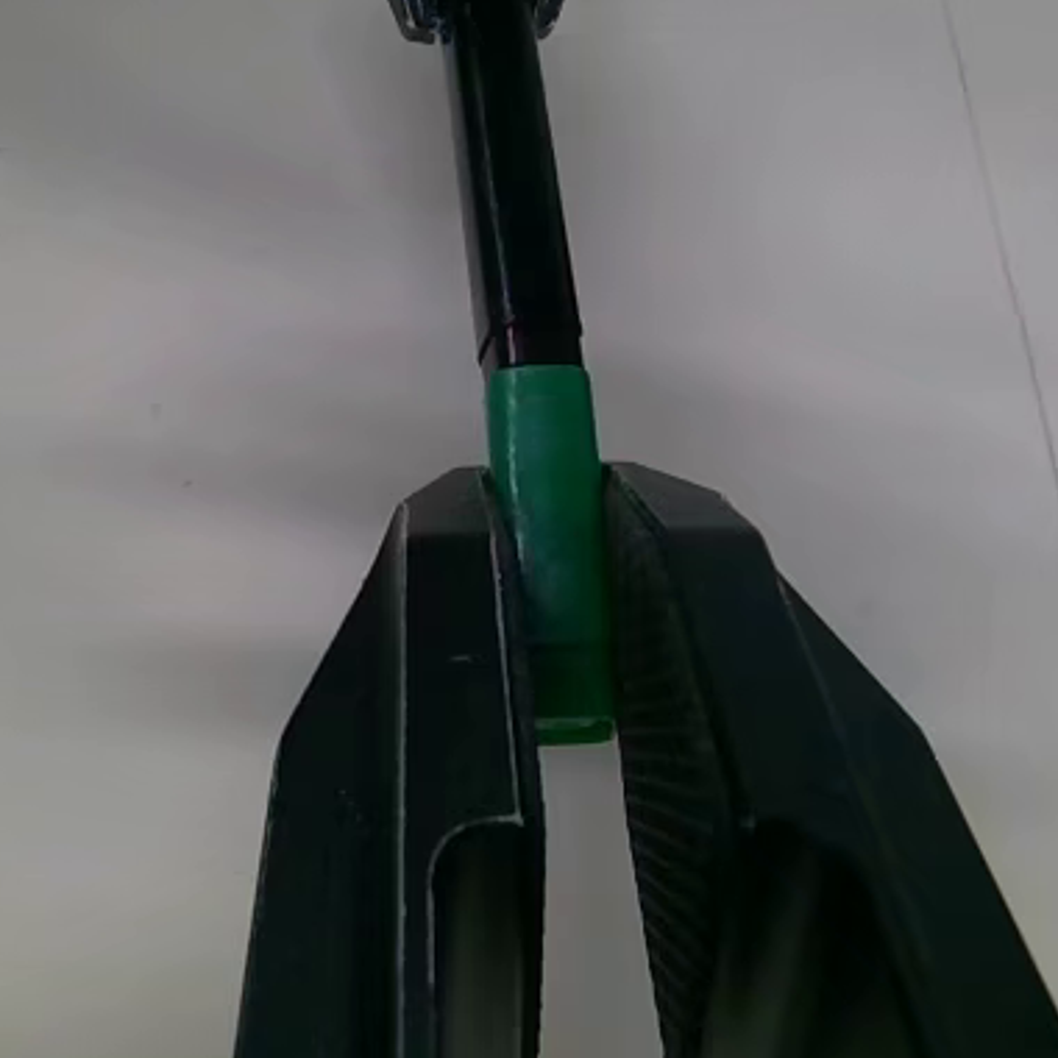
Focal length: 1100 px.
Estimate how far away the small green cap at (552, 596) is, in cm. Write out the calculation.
Physical size ≈ 3.3 cm
Edge pixels: (540, 364), (560, 742)
Size in the image = √((560 - 540)² + (742 - 364)²) = 379 px
Depth = focal length · physical size / size in the image = 1100 · 3.3 / 379 = 9.6 cm
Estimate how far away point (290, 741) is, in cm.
6.7
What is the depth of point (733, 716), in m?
0.06
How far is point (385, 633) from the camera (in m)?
0.07
